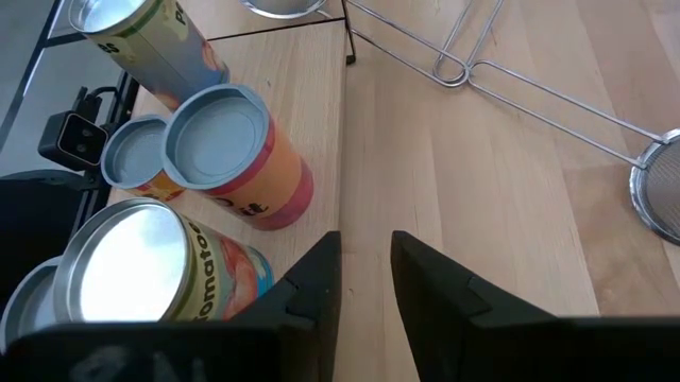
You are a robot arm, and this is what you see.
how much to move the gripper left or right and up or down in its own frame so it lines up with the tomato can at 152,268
left by 91 millimetres; down by 28 millimetres
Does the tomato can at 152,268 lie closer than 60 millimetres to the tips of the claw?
nope
